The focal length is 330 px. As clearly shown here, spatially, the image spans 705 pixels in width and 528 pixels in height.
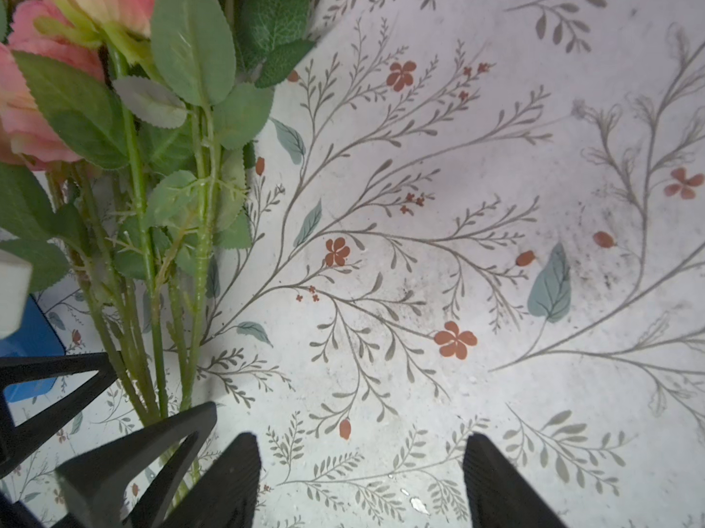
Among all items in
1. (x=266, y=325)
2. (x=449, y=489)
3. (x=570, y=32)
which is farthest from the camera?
(x=266, y=325)

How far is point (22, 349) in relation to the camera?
259 millimetres

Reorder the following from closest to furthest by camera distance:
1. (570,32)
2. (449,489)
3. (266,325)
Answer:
1. (570,32)
2. (449,489)
3. (266,325)

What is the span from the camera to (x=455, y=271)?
160 mm

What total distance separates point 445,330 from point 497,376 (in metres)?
0.031

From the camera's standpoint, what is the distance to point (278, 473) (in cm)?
20.7

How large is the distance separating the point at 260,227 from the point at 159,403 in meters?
0.118

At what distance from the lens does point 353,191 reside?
17.7 centimetres

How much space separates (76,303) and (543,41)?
351mm

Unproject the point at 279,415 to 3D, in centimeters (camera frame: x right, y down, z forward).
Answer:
(-4.5, 8.8, 20.4)

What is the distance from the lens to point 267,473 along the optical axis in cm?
21.0

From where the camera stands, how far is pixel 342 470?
0.190 metres

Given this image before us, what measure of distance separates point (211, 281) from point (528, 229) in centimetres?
18.8

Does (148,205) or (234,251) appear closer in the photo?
(148,205)

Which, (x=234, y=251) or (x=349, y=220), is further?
(x=234, y=251)

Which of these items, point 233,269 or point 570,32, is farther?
point 233,269

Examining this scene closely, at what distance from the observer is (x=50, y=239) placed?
0.585 feet

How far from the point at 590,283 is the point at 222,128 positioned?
0.601 ft

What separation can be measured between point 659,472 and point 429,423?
9.6cm

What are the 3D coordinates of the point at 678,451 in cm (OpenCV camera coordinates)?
(13.5, 7.3, 13.0)

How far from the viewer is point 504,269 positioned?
5.96 inches

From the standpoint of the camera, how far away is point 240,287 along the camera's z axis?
0.208 metres

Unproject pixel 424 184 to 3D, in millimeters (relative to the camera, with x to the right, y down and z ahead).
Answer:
(36, -37, 163)
